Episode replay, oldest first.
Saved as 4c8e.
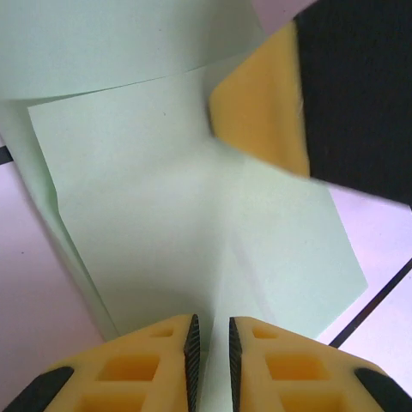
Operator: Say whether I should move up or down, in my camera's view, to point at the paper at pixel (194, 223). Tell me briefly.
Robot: Up.
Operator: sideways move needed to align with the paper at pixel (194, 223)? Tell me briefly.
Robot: Looks like 0.2 inches to the left.
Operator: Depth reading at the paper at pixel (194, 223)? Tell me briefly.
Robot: Maybe 4.0 inches.
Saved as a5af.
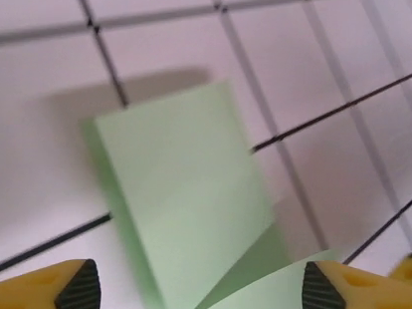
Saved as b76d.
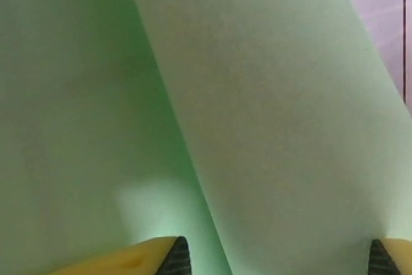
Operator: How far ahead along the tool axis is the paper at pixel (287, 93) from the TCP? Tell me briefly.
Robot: 0.3 inches forward.
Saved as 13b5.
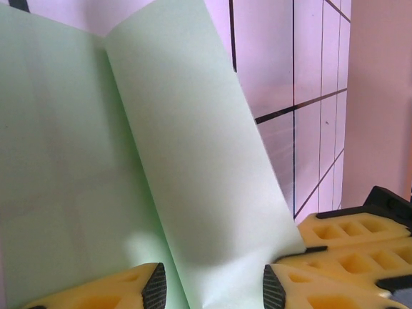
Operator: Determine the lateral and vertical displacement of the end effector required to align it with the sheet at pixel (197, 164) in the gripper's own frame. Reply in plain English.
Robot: 0.2 inches to the left and 1.5 inches up in the tool frame.
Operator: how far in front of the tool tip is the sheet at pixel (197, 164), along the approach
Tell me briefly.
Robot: The sheet at pixel (197, 164): 0.3 inches.
